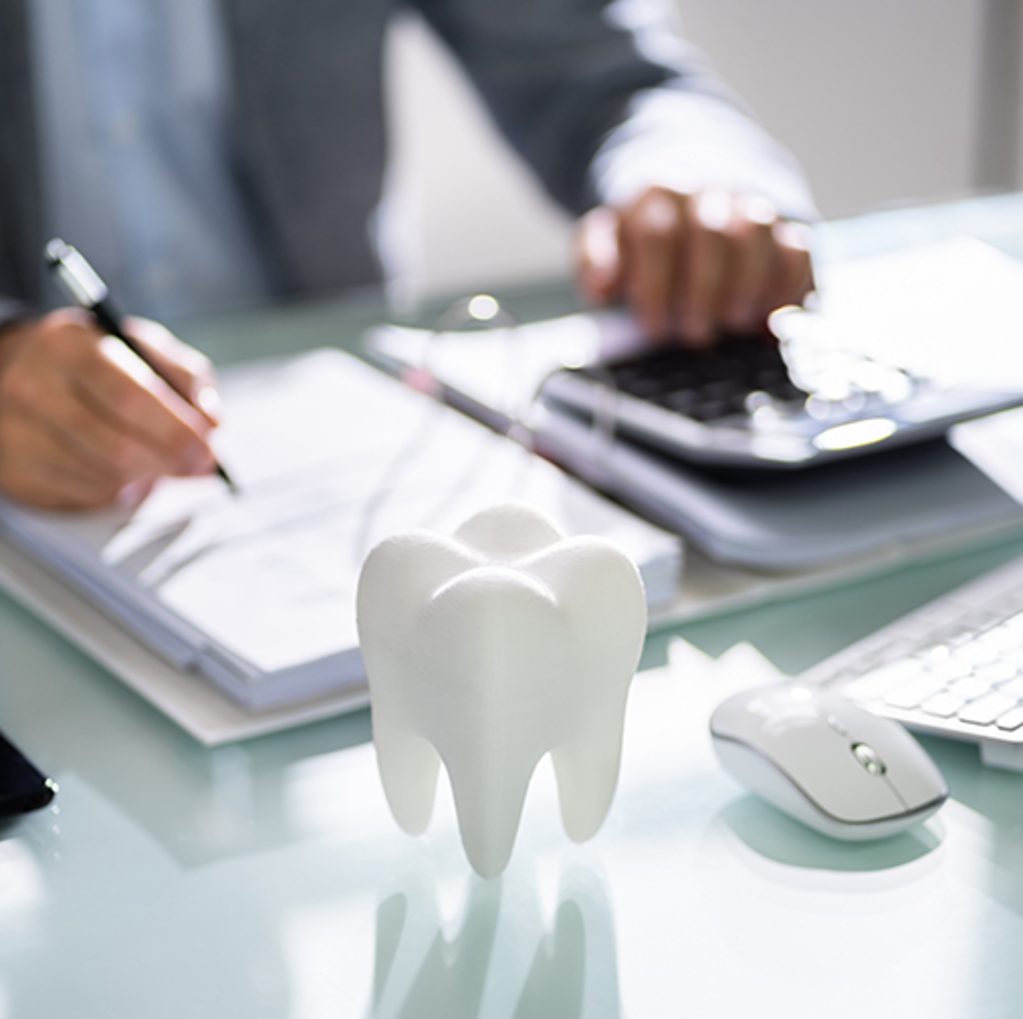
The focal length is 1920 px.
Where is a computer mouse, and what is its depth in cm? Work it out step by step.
Pixel: (826, 761)
Edge pixels: (713, 715), (939, 806)
Apparent size = sqrt((939 - 713)**2 + (806 - 715)**2) = 244 px
True size ~ 7.6 cm
Depth = focal length * true size / apparent size = 1920 * 7.6 / 244 = 59.8 cm
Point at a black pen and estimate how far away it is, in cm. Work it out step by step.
Pixel: (99, 307)
Edge pixels: (51, 241), (237, 491)
Apparent size = sqrt((237 - 51)**2 + (491 - 241)**2) = 312 px
True size ~ 12.8 cm
Depth = focal length * true size / apparent size = 1920 * 12.8 / 312 = 78.8 cm
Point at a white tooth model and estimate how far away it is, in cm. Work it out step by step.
Pixel: (499, 670)
Edge pixels: (491, 876), (503, 505)
Apparent size = sqrt((503 - 491)**2 + (876 - 505)**2) = 371 px
True size ~ 10.9 cm
Depth = focal length * true size / apparent size = 1920 * 10.9 / 371 = 56.4 cm
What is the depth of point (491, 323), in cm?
99.9
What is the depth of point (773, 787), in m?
0.600
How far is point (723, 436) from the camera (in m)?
0.775
